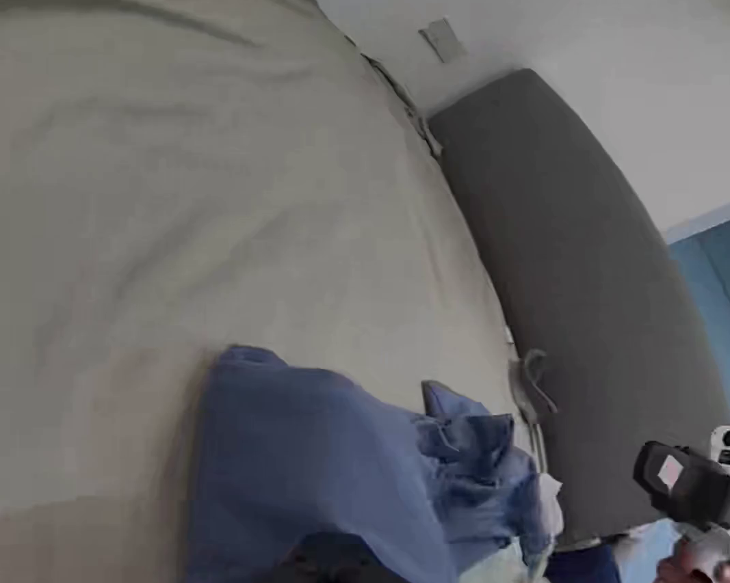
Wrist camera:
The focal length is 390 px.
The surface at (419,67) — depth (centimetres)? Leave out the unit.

128.4

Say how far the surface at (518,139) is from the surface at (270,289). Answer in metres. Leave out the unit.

1.233

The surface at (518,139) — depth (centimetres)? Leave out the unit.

118.4

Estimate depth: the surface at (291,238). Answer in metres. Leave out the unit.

0.254

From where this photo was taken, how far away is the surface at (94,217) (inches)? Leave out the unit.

5.1

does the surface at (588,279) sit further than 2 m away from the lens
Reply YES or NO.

NO.

